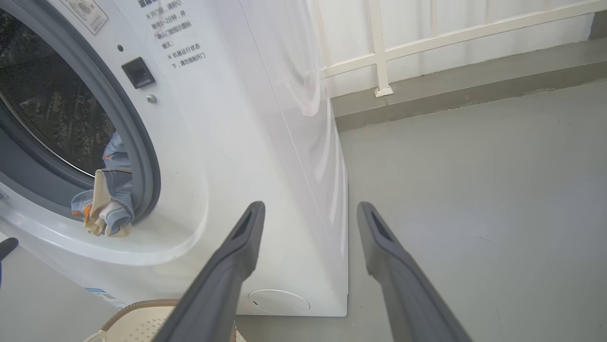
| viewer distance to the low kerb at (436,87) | 32.2 inches |
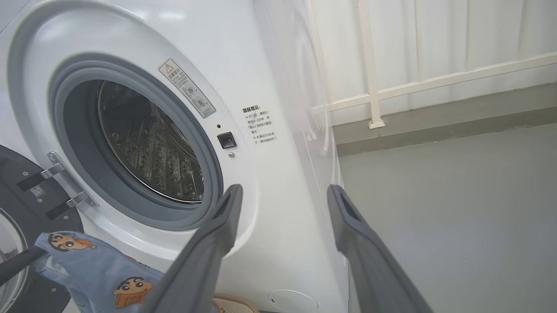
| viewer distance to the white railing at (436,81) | 32.1 inches |
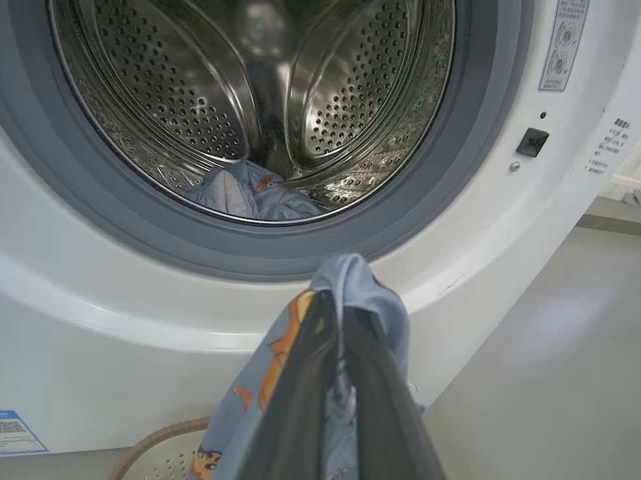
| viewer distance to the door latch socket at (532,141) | 9.5 inches |
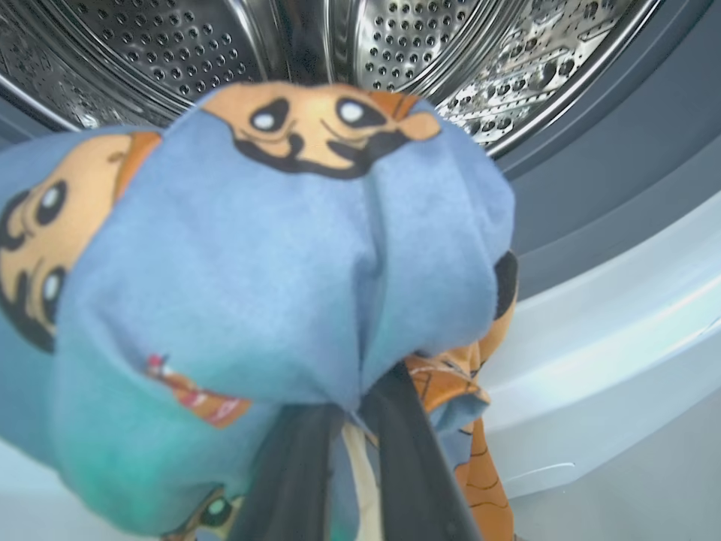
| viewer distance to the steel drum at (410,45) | 14.7 inches |
